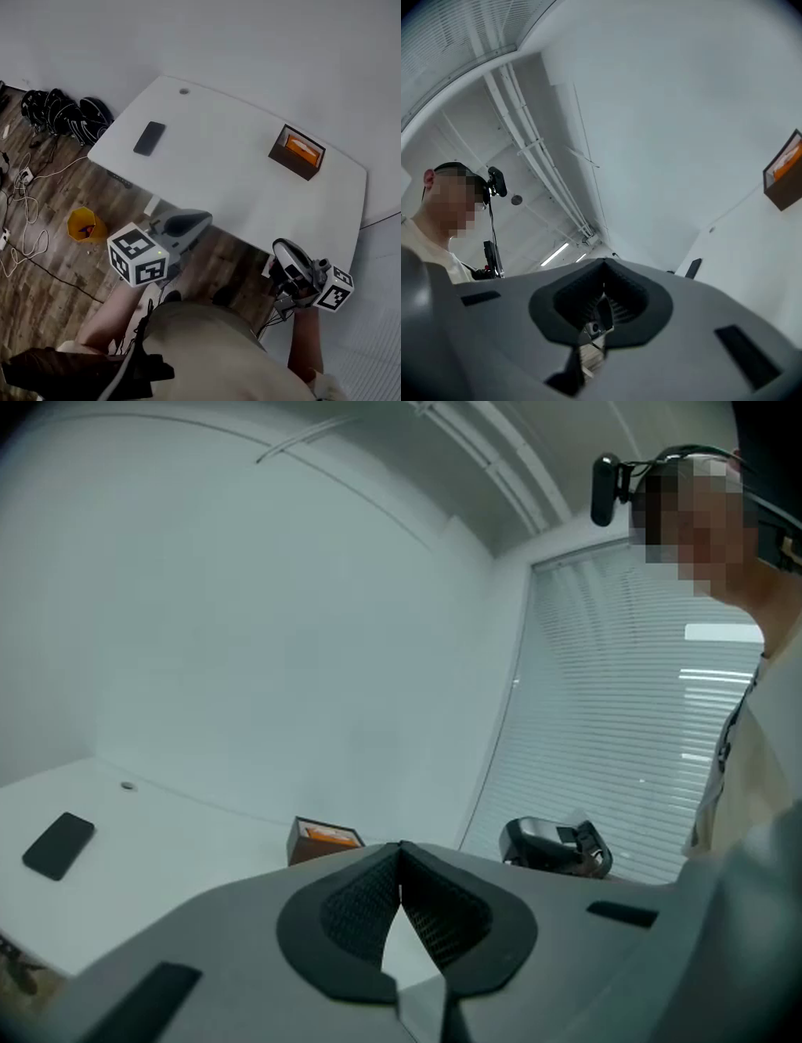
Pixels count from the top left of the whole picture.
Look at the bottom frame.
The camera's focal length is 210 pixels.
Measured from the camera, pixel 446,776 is 94 cm away.
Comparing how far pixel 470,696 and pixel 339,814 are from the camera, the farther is pixel 470,696.
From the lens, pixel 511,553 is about 118 cm away.
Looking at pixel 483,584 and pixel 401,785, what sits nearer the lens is pixel 401,785.
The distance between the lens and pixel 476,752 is 86 cm.
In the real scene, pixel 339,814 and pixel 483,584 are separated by 151 cm, point to point.
